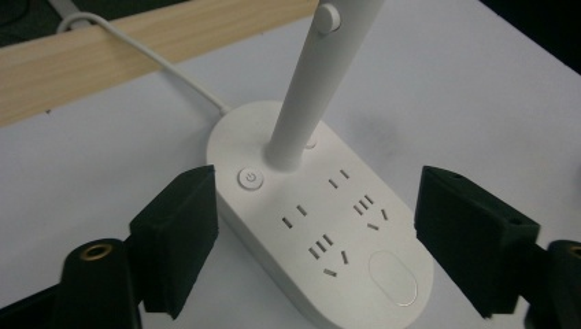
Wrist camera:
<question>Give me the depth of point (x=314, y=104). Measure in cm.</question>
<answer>14 centimeters</answer>
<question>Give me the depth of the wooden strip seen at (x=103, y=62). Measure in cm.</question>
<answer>27 centimeters</answer>
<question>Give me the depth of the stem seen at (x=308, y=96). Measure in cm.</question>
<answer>14 centimeters</answer>
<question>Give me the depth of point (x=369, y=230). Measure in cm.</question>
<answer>19 centimeters</answer>
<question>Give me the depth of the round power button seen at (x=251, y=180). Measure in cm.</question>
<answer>19 centimeters</answer>
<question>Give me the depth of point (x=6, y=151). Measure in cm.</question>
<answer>19 centimeters</answer>
